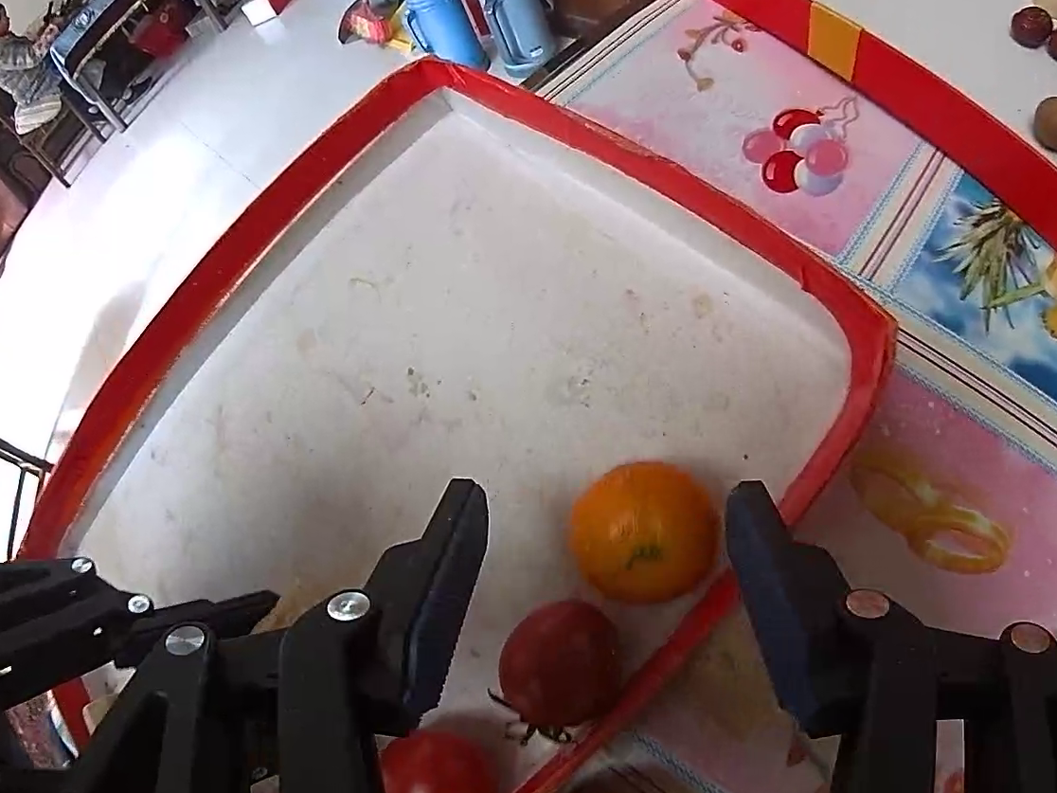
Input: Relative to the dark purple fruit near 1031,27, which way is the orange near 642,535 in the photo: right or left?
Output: left
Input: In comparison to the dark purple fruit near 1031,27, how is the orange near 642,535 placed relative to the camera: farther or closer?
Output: closer
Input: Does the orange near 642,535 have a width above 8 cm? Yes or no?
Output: no
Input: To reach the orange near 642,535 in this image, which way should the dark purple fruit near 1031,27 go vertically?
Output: down
